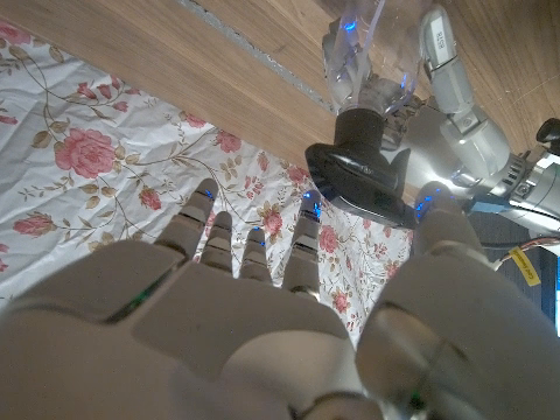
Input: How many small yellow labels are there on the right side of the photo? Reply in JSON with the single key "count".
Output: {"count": 1}
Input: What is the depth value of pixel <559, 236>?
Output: The camera is 21.2 centimeters from pixel <559, 236>.
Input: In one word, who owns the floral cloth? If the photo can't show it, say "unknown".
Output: Unknown
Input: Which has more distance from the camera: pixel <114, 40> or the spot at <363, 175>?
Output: Pixel <114, 40> is further.
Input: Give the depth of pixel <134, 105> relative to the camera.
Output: About 51.6 centimeters.
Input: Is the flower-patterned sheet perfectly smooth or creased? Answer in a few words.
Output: Creased, with wrinkles
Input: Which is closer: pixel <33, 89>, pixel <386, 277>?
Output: That would be pixel <33, 89>.
